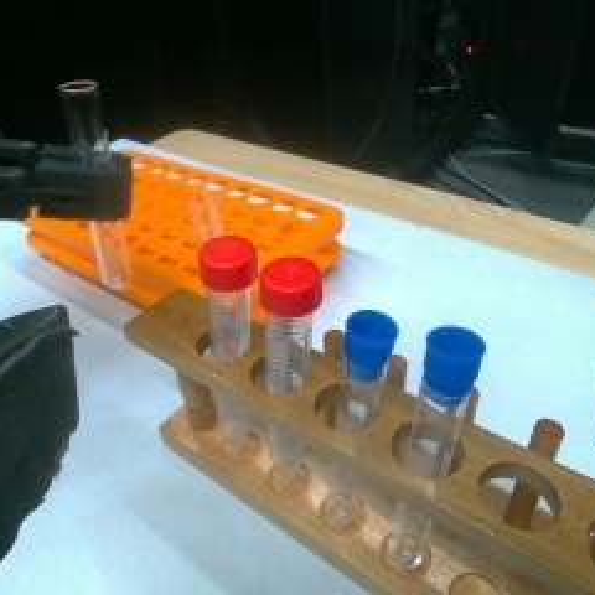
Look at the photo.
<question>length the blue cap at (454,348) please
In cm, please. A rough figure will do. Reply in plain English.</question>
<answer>At full length, the blue cap at (454,348) measures close to 2cm.</answer>
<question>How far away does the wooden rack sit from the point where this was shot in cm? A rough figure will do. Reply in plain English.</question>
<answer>The depth of the wooden rack is 16cm.</answer>
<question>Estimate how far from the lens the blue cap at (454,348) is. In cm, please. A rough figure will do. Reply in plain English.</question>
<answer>The camera is separated from the blue cap at (454,348) by 15cm.</answer>
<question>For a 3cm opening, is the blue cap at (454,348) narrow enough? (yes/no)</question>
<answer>Yes.</answer>
